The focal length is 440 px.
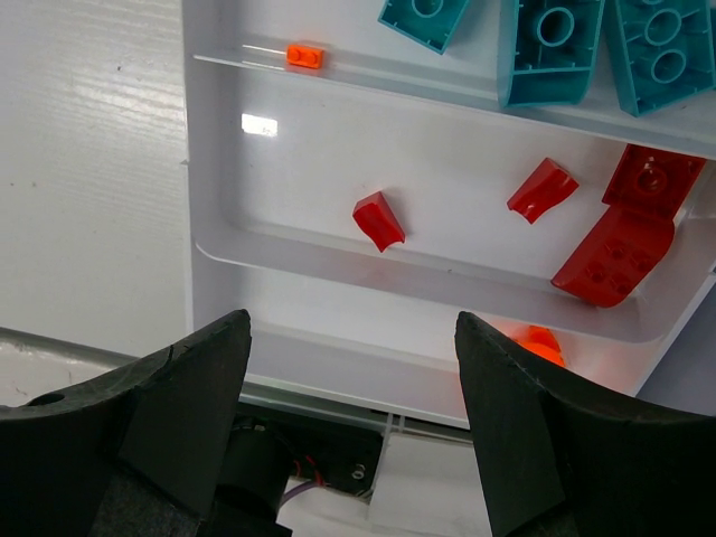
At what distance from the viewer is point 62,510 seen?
63mm

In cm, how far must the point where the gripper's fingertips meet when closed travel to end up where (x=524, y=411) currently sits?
7.5

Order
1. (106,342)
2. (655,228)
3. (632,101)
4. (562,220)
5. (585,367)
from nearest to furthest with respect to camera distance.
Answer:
(632,101) → (655,228) → (562,220) → (585,367) → (106,342)

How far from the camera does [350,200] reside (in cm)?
25.3

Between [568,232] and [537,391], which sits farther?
[568,232]

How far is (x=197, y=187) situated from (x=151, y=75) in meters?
0.07

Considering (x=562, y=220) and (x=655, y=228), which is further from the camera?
(x=562, y=220)

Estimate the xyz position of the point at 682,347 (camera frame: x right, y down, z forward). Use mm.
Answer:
(210, 54, 289)

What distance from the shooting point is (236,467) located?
31.7 cm

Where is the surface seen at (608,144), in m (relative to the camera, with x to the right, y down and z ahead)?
(0.122, -0.061, 0.220)

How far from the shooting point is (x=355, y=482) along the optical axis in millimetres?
387

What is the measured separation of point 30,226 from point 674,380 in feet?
1.49

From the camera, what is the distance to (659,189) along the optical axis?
0.20 m

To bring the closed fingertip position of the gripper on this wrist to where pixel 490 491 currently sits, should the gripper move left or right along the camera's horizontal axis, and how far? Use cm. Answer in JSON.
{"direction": "right", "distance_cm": 3.5}

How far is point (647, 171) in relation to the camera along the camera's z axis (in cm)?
20.3

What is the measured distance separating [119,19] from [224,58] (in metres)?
0.08

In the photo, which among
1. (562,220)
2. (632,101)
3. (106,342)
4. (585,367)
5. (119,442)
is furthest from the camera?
(106,342)

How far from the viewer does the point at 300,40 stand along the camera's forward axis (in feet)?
0.70

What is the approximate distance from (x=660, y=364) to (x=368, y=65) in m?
0.28

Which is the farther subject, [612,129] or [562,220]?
[562,220]

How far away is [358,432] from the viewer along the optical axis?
35.7cm

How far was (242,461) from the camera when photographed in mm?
321

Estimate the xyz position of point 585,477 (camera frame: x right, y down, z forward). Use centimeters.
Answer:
(3.1, 3.0, 6.1)

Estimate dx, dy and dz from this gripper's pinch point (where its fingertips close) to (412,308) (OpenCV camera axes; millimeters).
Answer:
(35, 9, 139)

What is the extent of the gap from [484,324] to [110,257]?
0.28 m

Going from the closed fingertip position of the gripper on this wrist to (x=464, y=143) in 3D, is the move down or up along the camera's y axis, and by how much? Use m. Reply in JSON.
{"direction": "up", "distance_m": 0.082}

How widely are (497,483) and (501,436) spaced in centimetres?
1.3
